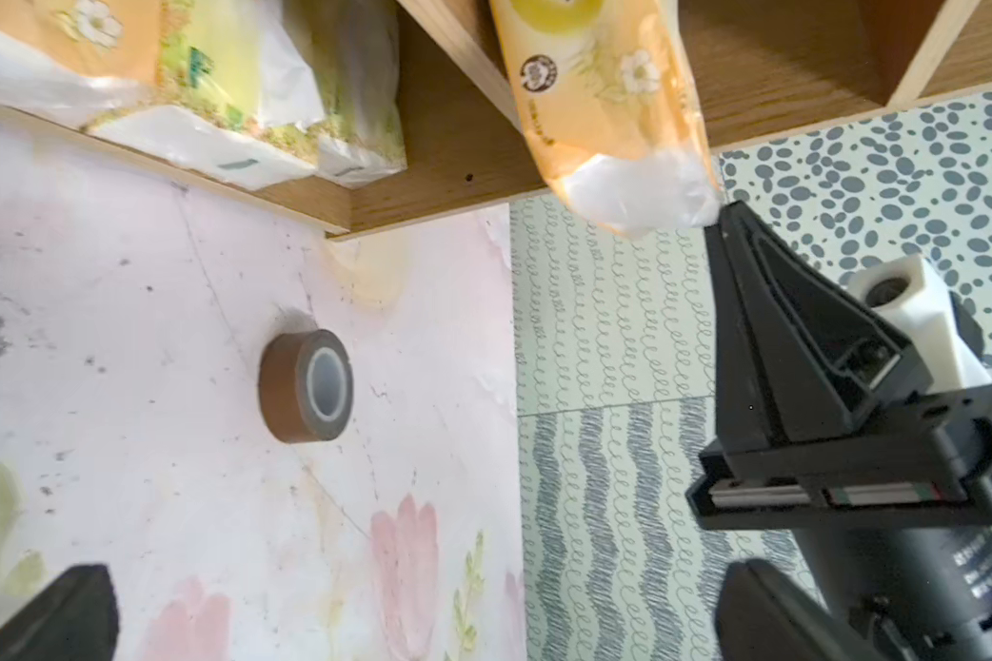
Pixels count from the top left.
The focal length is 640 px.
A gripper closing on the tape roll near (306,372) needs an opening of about 5.4 cm.
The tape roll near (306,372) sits 34.1 cm from the camera.
